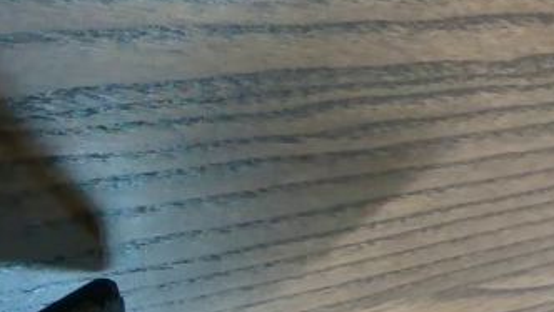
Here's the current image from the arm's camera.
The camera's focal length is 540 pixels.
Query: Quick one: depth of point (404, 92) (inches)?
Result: 4.6in
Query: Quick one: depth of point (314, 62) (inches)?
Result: 4.1in
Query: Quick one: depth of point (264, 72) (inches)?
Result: 4.0in
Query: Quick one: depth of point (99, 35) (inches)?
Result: 3.4in
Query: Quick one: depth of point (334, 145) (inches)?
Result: 4.6in
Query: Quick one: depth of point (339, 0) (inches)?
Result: 3.9in
